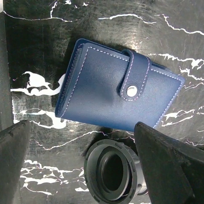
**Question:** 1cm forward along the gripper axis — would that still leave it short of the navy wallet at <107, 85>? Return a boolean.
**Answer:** True

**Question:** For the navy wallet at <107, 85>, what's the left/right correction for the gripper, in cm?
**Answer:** 2.2cm right.

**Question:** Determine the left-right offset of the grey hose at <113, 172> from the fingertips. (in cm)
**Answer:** 3.5cm right.

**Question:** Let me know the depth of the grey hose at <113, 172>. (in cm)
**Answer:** 20.0cm.

